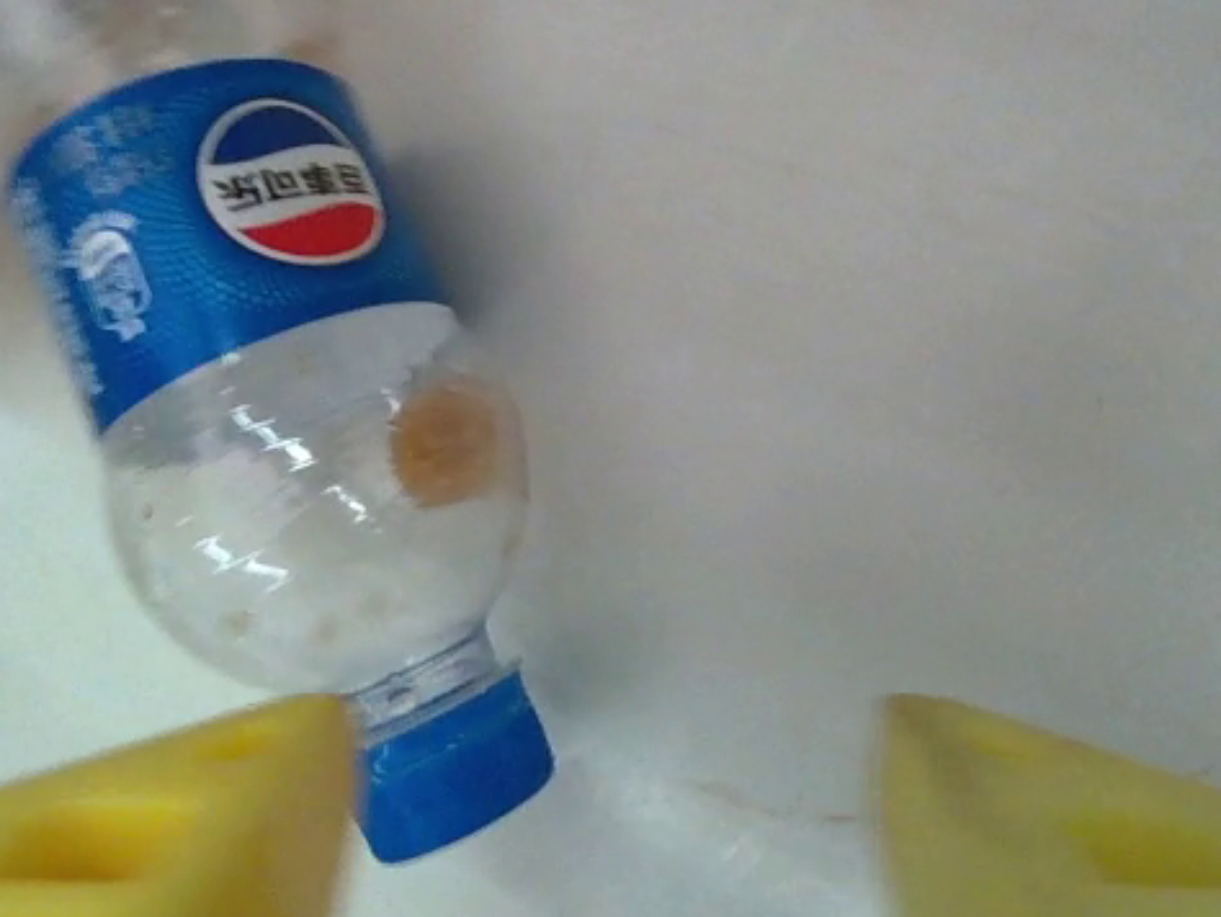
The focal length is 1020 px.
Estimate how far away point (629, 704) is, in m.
0.173
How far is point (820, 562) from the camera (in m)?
0.161
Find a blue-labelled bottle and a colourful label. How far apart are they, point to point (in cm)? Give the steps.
Blue-labelled bottle: pixel (312, 436), depth: about 13.7 cm
Colourful label: pixel (204, 215), depth: about 13.8 cm
Difference across the image: about 3.4 cm
Depth difference = 13.8 - 13.7 = 0.1 cm
Straight-line distance = sqrt(difference across the image^2 + depth difference^2) = sqrt(3.4^2 + 0.1^2) = 3.4 cm
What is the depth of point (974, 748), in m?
0.079
